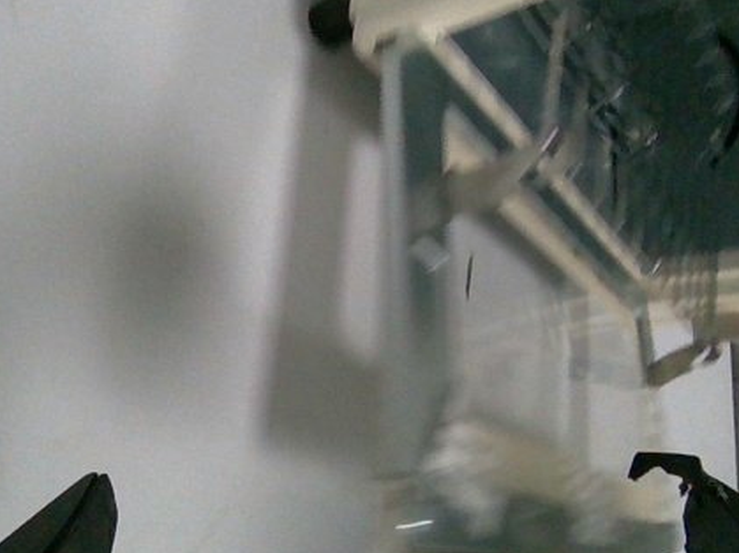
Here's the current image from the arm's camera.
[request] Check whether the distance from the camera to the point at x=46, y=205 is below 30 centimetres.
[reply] Yes
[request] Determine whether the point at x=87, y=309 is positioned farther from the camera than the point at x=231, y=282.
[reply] No
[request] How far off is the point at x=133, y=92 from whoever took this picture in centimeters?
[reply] 18.9 centimetres
